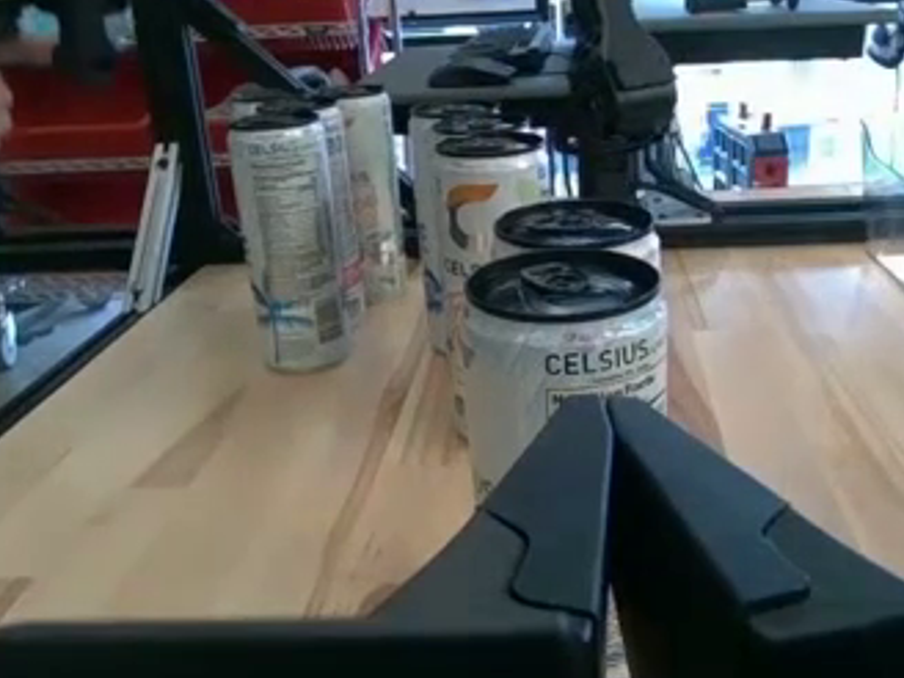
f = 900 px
Question: What is the separation between the fingertips and the pull-tab lid at pixel (x=552, y=288) in millimetres?
Answer: 98

Question: you're the gripper. is the soda can at pixel (x=276, y=139) less than 600 millimeters from your fingertips? Return a boolean.
Answer: True

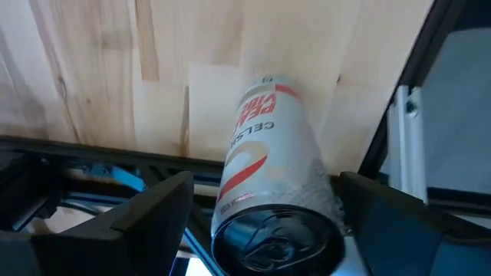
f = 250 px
Question: What is the separation between the fingertips and the can in millimetres?
Answer: 20

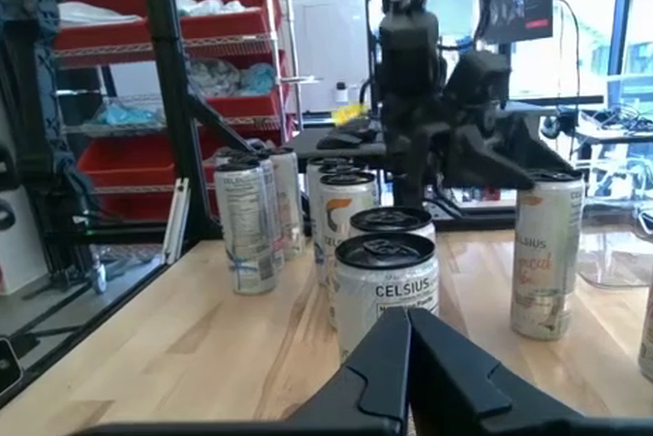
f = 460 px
Question: What is the separation between the fingertips and the pull-tab lid at pixel (x=382, y=251) in millimetres?
Answer: 121

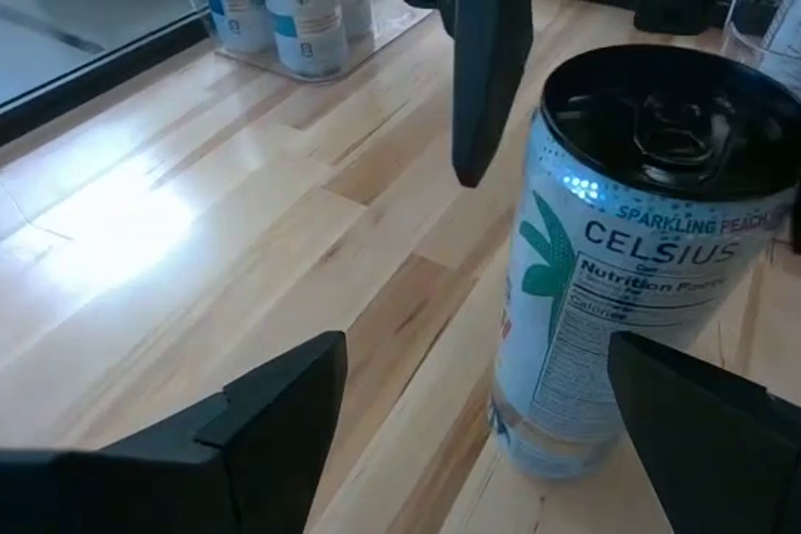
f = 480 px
Question: What is the separation between the fingertips and the soda can at pixel (x=316, y=64) in millimetres?
Answer: 365

